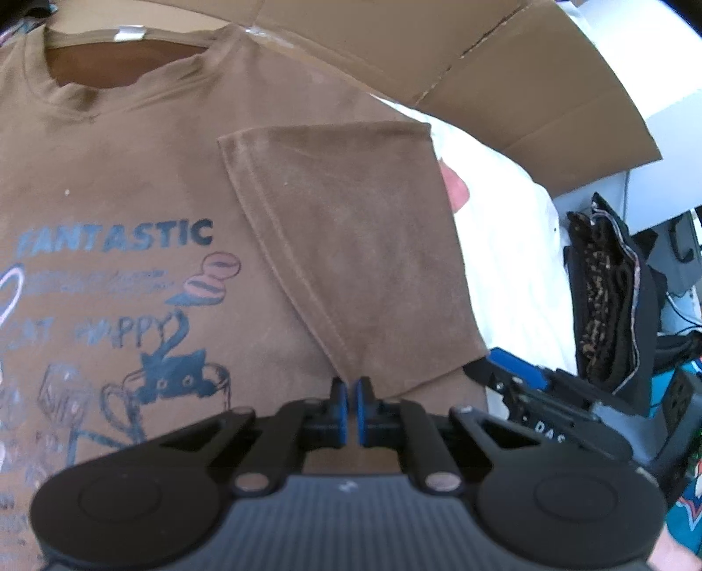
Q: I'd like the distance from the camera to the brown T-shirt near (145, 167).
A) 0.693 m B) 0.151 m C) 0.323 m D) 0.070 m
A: B
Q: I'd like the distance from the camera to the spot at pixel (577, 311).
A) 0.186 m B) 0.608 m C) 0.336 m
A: C
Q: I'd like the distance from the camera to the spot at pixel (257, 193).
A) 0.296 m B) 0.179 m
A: B
